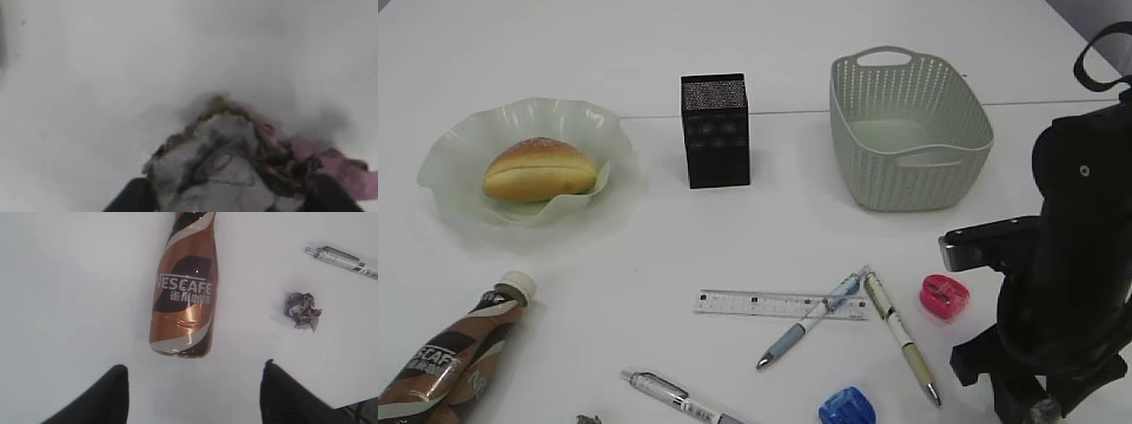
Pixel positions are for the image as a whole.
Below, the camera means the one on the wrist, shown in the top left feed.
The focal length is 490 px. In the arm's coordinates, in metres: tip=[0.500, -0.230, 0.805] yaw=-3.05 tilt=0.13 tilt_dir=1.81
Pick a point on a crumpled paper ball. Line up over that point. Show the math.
Crumpled paper ball: at (230, 166)
Going straight down, the gripper lands at: (227, 190)
Offset right in the picture ≈ 0.000 m
Offset up in the picture ≈ 0.011 m
Picture right, in the arm's axes = (cos(yaw), sin(yaw)) = (cos(-3.05), sin(-3.05)) = (-0.996, -0.091)
Picture up, in the arm's axes = (-sin(yaw), cos(yaw)) = (0.091, -0.996)
Move = offset right · picture right + offset up · picture up = 0.000 · (-0.996, -0.091) + 0.011 · (0.091, -0.996) = (0.001, -0.011) m
Goal = tip + move = (0.500, -0.230) + (0.001, -0.011) = (0.501, -0.241) m
Length of the move = √(0.001² + (-0.011)²) = 0.011 m
Lined up before the move (within 0.02 m)? 0.011 < 0.02, so yes
